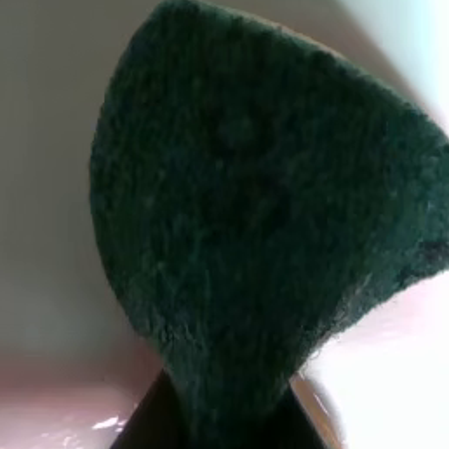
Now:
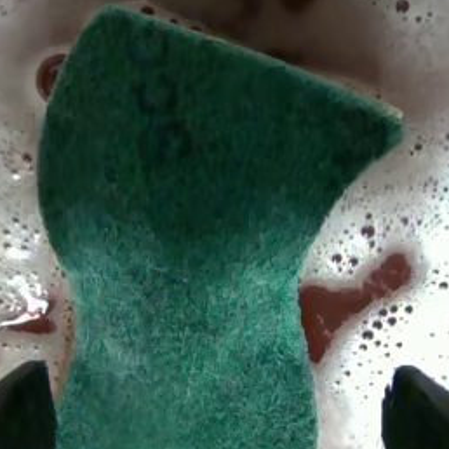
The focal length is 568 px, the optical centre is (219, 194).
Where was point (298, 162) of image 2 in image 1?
moved
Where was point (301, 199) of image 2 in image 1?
moved
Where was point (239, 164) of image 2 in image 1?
moved
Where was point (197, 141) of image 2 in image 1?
moved
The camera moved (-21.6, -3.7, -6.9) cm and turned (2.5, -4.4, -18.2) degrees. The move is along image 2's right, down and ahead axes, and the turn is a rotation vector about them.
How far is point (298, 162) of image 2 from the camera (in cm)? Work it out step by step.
In image 1: it moved, so can't triangulate
Estimated depth: about 11.4 cm
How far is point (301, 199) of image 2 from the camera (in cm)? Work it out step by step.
In image 1: it moved, so can't triangulate
Estimated depth: about 11.6 cm
